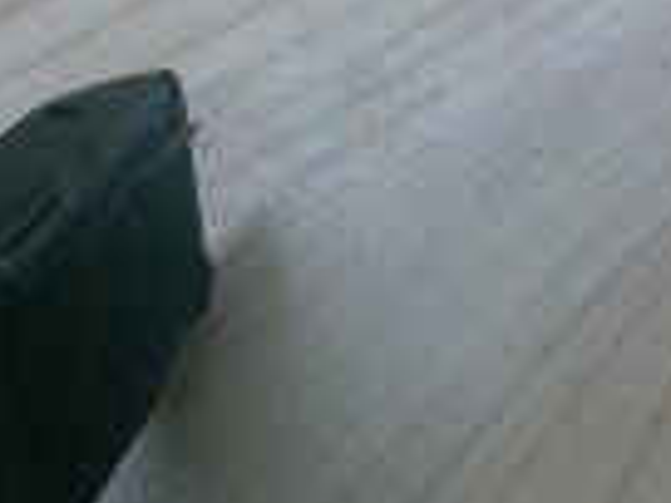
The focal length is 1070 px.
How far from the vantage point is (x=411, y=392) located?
0.328 ft

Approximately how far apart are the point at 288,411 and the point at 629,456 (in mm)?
31

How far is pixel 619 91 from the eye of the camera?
0.106 meters

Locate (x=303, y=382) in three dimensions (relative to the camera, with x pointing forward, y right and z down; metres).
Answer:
(0.102, -0.002, 0.012)

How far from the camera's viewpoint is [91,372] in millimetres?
80

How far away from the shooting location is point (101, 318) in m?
0.081

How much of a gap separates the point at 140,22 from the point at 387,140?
31 millimetres

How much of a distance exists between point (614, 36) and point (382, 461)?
49mm

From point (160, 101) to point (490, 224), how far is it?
0.109ft

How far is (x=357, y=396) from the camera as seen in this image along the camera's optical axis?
10.1 cm

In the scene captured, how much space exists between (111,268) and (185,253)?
0.53 inches

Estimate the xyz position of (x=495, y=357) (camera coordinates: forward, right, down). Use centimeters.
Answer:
(10.0, 1.5, 1.0)

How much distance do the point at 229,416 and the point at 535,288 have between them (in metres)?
0.030

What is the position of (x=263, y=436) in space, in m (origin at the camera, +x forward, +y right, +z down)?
(0.102, -0.006, 0.016)

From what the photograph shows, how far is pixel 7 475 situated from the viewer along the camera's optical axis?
0.071 m

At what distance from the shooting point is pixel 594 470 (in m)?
0.094

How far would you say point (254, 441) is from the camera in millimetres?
102

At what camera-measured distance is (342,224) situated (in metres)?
0.107
